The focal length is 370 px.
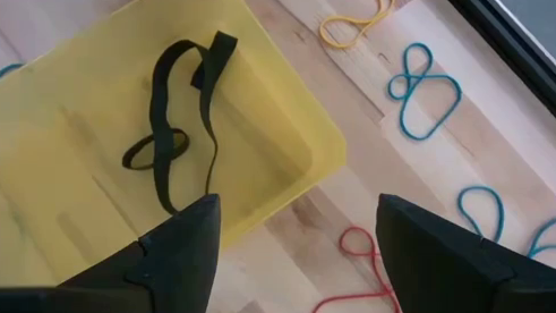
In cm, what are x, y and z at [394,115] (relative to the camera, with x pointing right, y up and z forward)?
(10.5, 3.7, 33.4)

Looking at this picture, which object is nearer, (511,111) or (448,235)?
(448,235)

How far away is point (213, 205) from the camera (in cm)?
9.6

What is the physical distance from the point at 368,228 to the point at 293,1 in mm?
217

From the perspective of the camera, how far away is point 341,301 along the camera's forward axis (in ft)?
1.01

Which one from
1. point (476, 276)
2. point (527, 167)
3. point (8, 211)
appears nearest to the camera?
point (476, 276)

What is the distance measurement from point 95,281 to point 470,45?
1.248 ft

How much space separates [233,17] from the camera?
0.32m

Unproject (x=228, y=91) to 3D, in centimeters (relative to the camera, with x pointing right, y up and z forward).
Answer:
(-4.4, 5.7, 32.4)

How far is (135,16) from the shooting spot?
0.915 feet

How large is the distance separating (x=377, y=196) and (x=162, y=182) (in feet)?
0.60

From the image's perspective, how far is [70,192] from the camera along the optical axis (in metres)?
0.30

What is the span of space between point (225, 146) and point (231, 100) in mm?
42

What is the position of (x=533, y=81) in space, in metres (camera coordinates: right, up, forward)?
(0.238, 0.070, 0.343)

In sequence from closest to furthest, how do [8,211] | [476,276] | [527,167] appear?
[476,276] → [8,211] → [527,167]

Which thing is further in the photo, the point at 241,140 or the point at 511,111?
the point at 511,111

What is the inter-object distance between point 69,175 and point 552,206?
1.384 feet

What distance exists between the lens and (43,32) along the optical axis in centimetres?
32.2

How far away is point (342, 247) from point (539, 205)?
183 mm

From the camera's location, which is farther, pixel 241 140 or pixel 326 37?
pixel 326 37

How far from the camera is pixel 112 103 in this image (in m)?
0.32

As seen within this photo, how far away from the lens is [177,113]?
0.32 meters

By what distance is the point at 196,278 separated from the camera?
7.7 cm
